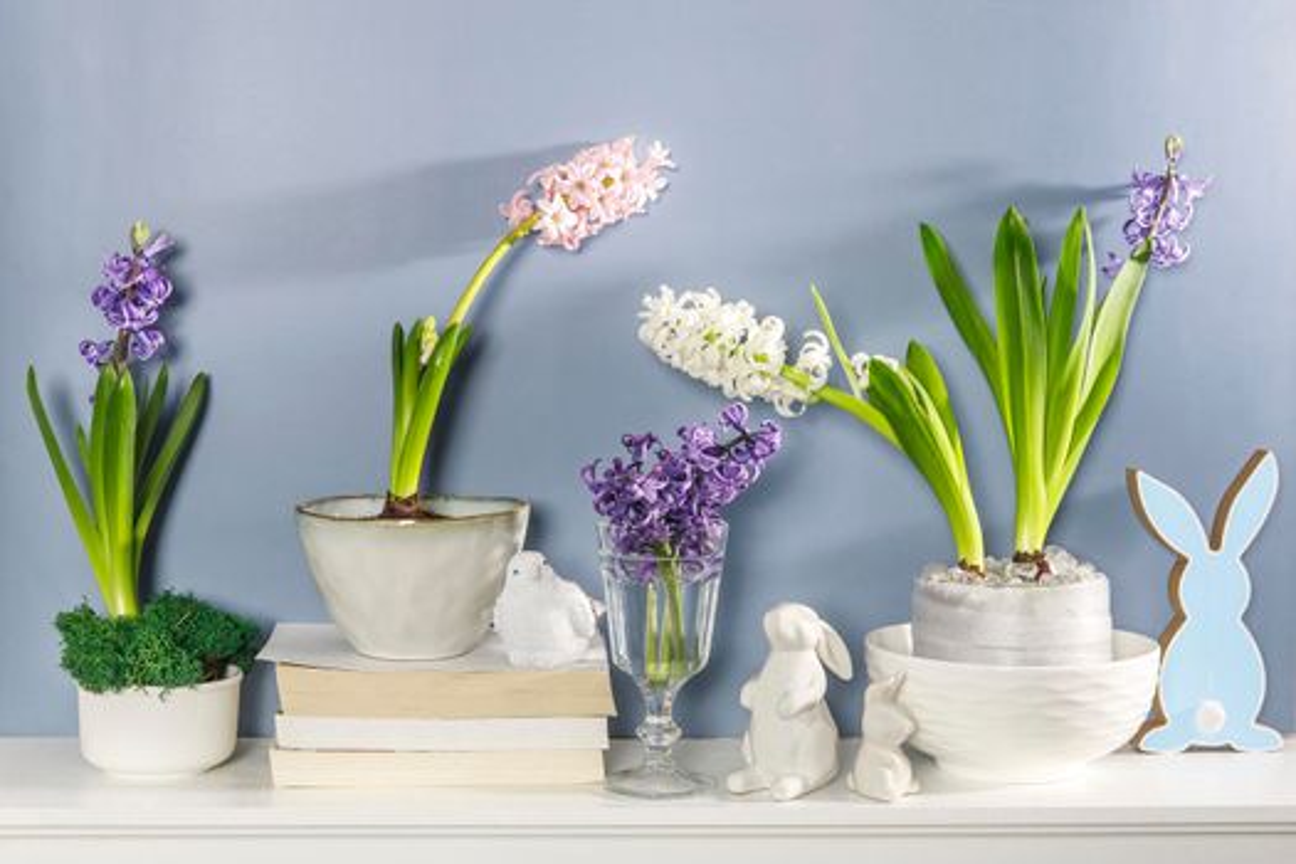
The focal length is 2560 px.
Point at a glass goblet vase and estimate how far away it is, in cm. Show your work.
Position in the image: (660, 648)
Endpoints: (655, 796), (665, 554)
Apparent span = √((665 − 655)² + (796 − 554)²) = 242 px
True span ≈ 15.2 cm
Depth = focal length × true span ÷ apparent span = 2560 × 15.2 ÷ 242 = 160.8 cm
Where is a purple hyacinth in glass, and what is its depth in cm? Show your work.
Position in the image: (670, 569)
Endpoints: (640, 796), (689, 425)
Apparent span = √((689 − 640)² + (796 − 425)²) = 374 px
True span ≈ 23.4 cm
Depth = focal length × true span ÷ apparent span = 2560 × 23.4 ÷ 374 = 160.2 cm
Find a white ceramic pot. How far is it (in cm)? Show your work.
Position in the image: (1018, 707)
Endpoints: (870, 677), (1146, 712)
Apparent span = √((1146 − 870)² + (712 − 677)²) = 278 px
True span ≈ 17.3 cm
Depth = focal length × true span ÷ apparent span = 2560 × 17.3 ÷ 278 = 159.3 cm
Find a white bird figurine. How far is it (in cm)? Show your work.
Position in the image: (544, 615)
Endpoints: (509, 561), (571, 660)
Apparent span = √((571 − 509)² + (660 − 561)²) = 117 px
True span ≈ 7.3 cm
Depth = focal length × true span ÷ apparent span = 2560 × 7.3 ÷ 117 = 159.7 cm
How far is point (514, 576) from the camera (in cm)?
160.4
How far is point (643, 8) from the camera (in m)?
1.700
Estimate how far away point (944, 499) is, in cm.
167.6
